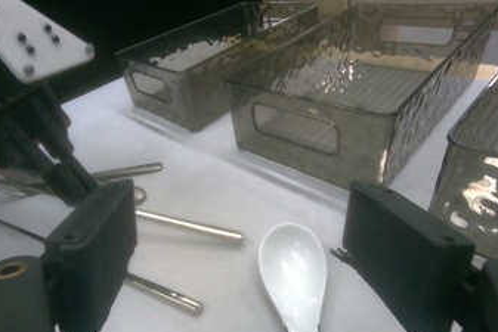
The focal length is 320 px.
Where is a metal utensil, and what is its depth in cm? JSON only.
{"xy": [157, 291], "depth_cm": 22.3}
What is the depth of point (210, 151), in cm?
34.9
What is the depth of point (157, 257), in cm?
24.8
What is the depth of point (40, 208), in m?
0.322
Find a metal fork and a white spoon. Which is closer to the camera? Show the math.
Metal fork: at (215, 232), depth ≈ 25.4 cm
White spoon: at (293, 261), depth ≈ 21.6 cm
Compare the depths: 21.6 < 25.4
Closer: white spoon
